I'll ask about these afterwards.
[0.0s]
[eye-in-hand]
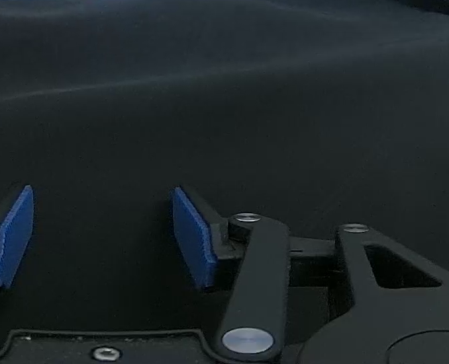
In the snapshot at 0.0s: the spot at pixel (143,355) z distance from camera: 6.4 centimeters
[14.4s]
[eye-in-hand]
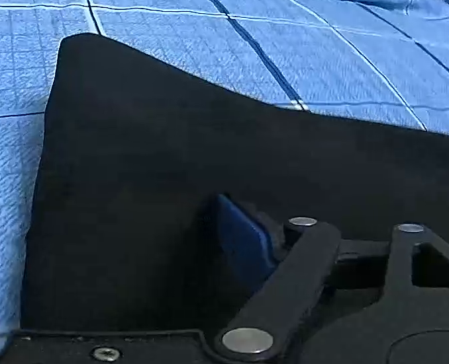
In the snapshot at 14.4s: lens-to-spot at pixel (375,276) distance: 9.4 centimeters
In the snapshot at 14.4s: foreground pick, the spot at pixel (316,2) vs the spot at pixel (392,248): the spot at pixel (392,248)
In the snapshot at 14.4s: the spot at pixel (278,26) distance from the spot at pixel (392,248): 30.3 centimeters
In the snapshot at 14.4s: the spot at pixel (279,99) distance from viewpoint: 28.7 centimeters
